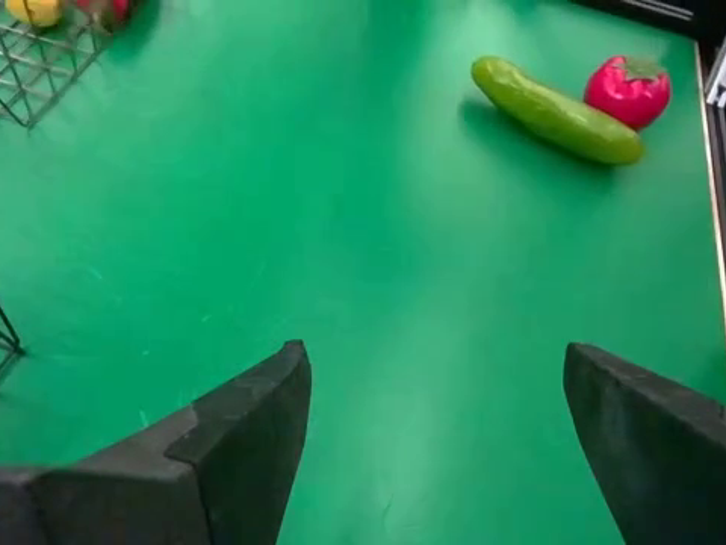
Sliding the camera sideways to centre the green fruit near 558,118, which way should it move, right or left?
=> right
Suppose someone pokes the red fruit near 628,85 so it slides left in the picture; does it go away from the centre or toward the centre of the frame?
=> toward the centre
